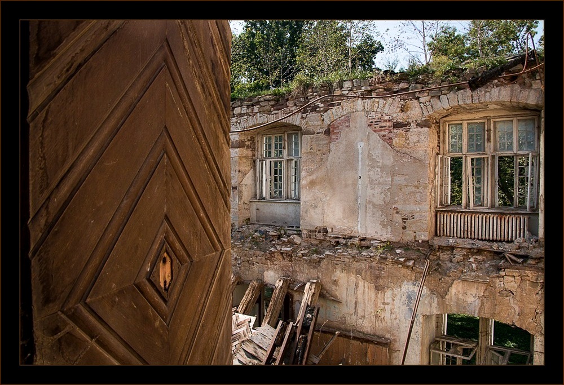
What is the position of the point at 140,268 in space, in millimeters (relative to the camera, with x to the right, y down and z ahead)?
(-431, 230, 1165)

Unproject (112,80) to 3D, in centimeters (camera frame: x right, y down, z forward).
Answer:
(-47, -31, 106)

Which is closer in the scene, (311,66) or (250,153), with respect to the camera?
(250,153)

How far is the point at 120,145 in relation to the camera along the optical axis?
1.08m

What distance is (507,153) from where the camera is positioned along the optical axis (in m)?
7.03

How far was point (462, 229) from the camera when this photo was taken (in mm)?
7227

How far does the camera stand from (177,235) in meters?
1.34

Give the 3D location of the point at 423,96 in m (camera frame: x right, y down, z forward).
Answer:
(2.68, -1.83, 7.24)

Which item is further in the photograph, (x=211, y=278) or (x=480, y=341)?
(x=480, y=341)

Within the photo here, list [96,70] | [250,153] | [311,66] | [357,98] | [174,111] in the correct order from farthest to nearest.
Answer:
1. [311,66]
2. [250,153]
3. [357,98]
4. [174,111]
5. [96,70]

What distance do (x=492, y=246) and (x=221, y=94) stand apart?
254 inches

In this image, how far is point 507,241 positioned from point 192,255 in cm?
695

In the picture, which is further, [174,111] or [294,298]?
[294,298]

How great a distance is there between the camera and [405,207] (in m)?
7.34

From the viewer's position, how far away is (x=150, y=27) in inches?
47.5

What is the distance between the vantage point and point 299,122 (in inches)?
338

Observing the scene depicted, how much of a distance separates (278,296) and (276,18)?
285 inches

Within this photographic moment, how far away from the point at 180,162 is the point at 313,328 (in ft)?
20.2

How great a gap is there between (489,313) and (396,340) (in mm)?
1673

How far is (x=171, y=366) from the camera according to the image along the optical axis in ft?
2.96

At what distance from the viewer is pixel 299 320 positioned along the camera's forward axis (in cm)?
697

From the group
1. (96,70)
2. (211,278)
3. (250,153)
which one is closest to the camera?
(96,70)

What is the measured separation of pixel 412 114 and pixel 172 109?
677 cm
